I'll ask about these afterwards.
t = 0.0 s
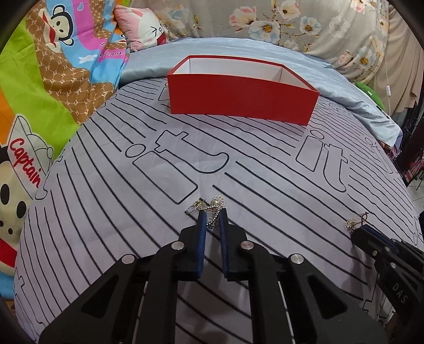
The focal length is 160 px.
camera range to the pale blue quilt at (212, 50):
506 mm
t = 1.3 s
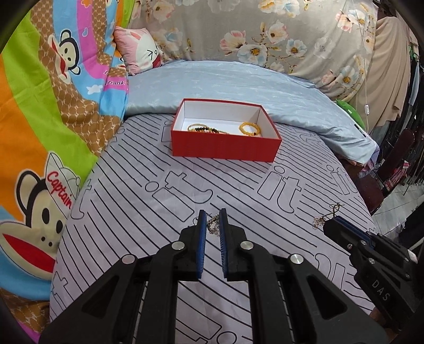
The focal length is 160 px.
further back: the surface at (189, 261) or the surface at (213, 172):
the surface at (213, 172)
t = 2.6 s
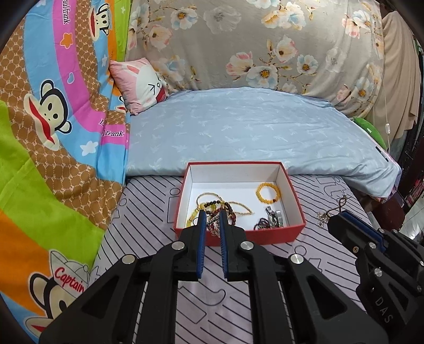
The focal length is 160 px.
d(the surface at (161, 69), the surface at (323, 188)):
1116 mm
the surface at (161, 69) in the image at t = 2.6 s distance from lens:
902 mm
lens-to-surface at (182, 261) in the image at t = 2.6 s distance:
72 mm
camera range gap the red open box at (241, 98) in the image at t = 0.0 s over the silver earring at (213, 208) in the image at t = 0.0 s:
74 mm
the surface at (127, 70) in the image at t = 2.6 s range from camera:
651 mm
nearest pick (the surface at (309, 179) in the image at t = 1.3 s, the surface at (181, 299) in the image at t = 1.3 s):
the surface at (181, 299) in the image at t = 1.3 s
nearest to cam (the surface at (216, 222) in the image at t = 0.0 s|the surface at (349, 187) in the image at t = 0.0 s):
the surface at (216, 222) in the image at t = 0.0 s
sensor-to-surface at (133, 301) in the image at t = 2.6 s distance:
48 mm
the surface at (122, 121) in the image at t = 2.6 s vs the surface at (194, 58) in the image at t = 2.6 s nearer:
the surface at (122, 121) in the image at t = 2.6 s
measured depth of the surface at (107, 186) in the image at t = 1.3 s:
265 mm
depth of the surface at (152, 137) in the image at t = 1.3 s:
383 mm
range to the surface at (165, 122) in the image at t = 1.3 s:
437 mm
